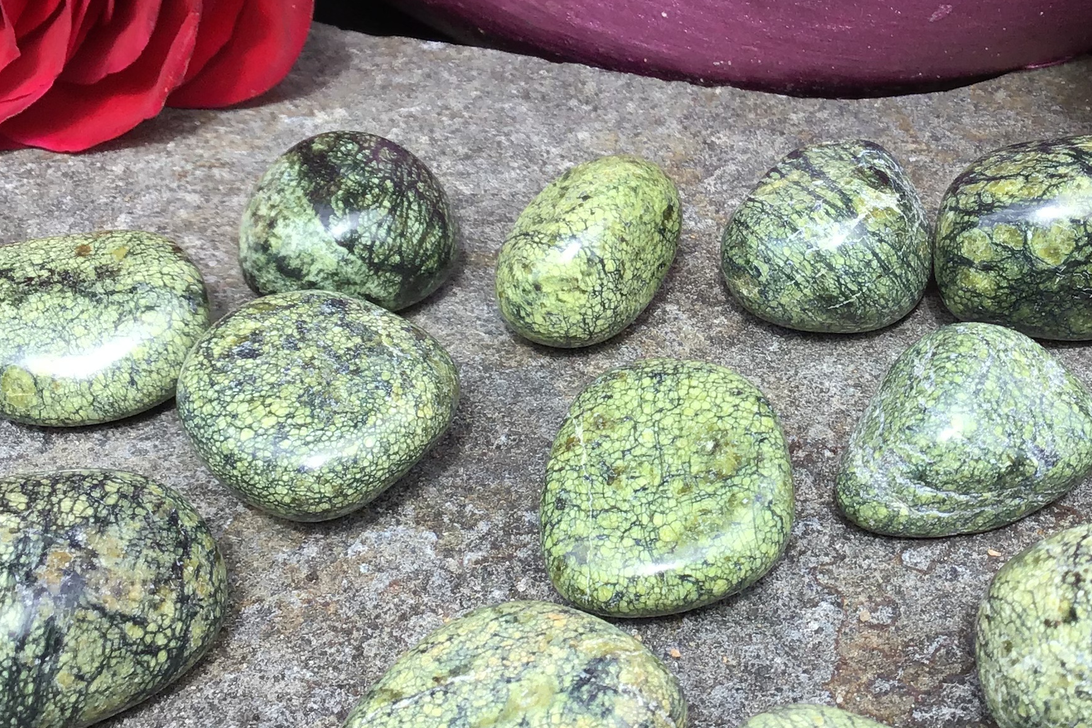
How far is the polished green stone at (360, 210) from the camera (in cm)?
21.1
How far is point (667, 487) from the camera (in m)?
0.180
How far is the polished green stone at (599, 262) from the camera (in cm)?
21.5
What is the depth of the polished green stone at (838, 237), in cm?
20.9
